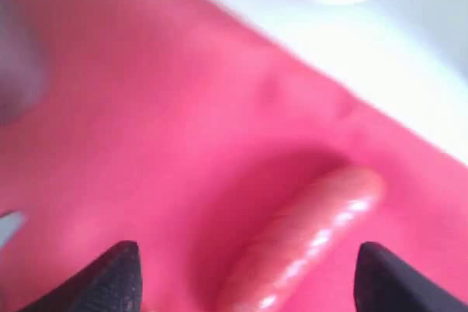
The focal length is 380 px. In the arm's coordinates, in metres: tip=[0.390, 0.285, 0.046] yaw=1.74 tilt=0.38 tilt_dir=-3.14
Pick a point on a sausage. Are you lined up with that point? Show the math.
Sausage: at (299, 243)
Spot straight below the gripper: (238, 235)
Error right in the picture ≈ 0.024 m
Error up in the picture ≈ 0.001 m
Picture right, in the arm's axes = (cos(yaw), sin(yaw)) = (cos(1.74), sin(1.74)) = (-0.168, 0.986)
Picture up, in the arm's axes = (-sin(yaw), cos(yaw)) = (-0.986, -0.168)
Move = error right × picture right + error up × picture up = 0.024 × (-0.168, 0.986) + 0.001 × (-0.986, -0.168) = (-0.005, 0.023) m
New position = tip + move = (0.390, 0.285) + (-0.005, 0.023) = (0.385, 0.308) m
Length of the move = √((-0.005)² + 0.023²) = 0.024 m
Lined up (within 0.02 m)? 0.024 ≥ 0.02, so no
